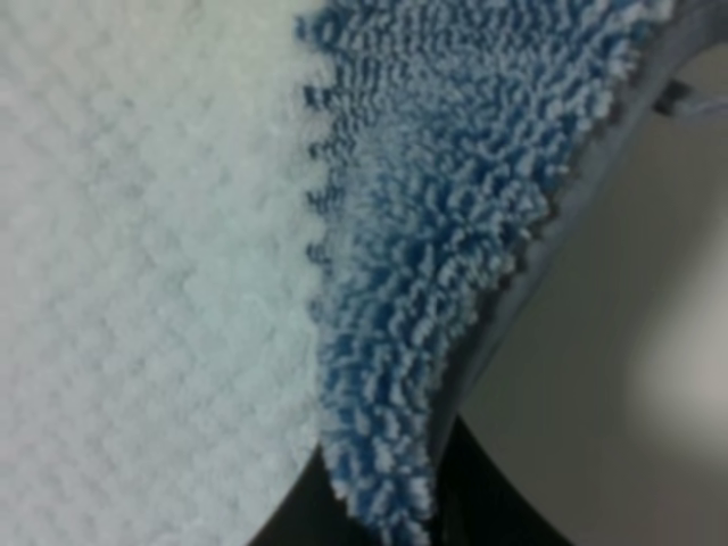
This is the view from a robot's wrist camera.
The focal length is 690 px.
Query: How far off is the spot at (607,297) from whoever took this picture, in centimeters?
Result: 15.3 cm
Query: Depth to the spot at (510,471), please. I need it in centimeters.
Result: 15.7 cm
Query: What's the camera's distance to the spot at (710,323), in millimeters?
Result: 149 mm
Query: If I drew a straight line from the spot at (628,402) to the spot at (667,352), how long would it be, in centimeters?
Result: 1.4 cm
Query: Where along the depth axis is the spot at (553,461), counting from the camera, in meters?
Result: 0.156 m
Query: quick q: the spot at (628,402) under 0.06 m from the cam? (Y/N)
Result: N
